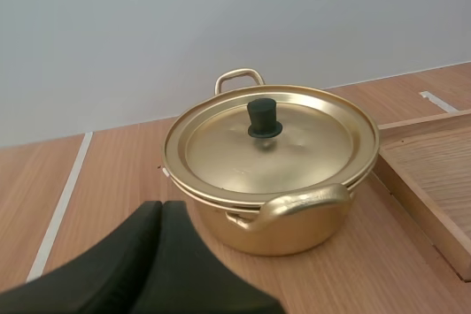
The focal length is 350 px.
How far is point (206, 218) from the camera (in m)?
0.26
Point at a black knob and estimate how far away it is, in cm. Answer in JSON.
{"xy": [264, 127], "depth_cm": 27.0}
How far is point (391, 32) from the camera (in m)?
0.46
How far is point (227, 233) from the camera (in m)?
0.25
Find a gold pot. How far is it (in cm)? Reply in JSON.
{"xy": [272, 160], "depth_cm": 24.9}
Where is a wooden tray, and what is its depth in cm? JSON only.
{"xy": [428, 161], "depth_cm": 31.4}
